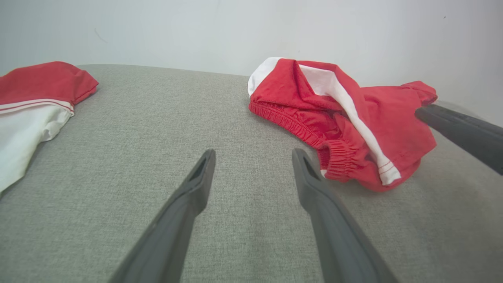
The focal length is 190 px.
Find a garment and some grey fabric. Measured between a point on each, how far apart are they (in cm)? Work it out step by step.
Garment: pixel (355, 121), depth ≈ 20.0 cm
Grey fabric: pixel (161, 114), depth ≈ 25.6 cm
Difference across the image ≈ 23.1 cm
Depth difference = 25.6 - 20.0 = 5.6 cm
Total distance = sqrt(difference across the image^2 + depth difference^2) = sqrt(23.1^2 + 5.6^2) = 23.8 cm
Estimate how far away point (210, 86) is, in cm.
34.3
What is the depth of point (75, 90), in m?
0.253
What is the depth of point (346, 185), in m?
0.208
